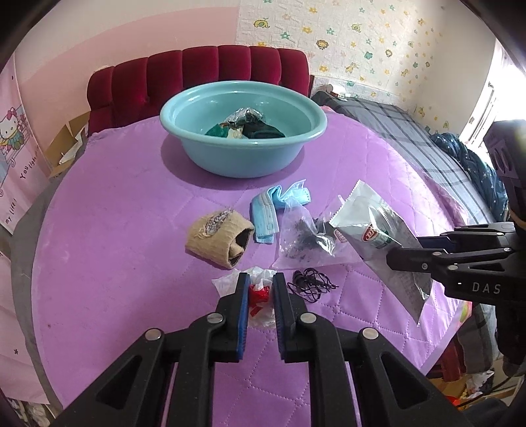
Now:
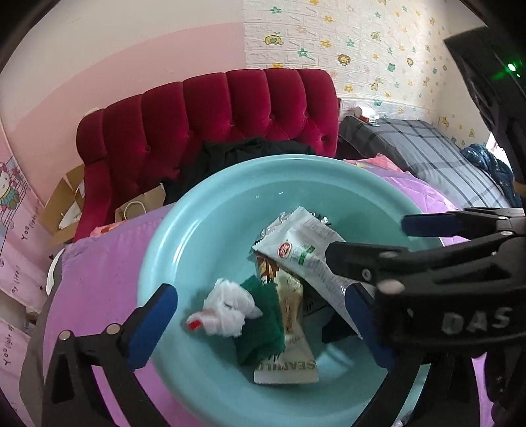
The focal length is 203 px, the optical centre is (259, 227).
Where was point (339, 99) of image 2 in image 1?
[313, 76]
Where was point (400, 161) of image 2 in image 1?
hidden
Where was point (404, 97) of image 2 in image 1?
[379, 83]
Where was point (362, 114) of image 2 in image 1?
[332, 90]
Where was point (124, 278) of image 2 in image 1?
[137, 141]
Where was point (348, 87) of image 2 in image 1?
[324, 67]
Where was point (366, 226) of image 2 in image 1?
[284, 116]
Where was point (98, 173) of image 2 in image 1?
[102, 117]
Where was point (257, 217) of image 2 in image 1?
[222, 109]
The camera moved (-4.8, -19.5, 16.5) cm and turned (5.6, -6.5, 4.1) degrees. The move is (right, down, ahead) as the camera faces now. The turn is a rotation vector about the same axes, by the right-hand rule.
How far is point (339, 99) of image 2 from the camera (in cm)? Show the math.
Match in image 1: (313, 76)
Lens distortion: too large to triangulate
Depth ≈ 92.8 cm
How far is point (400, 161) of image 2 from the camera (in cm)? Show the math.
Match in image 1: hidden, so can't triangulate
Depth ≈ 76.6 cm
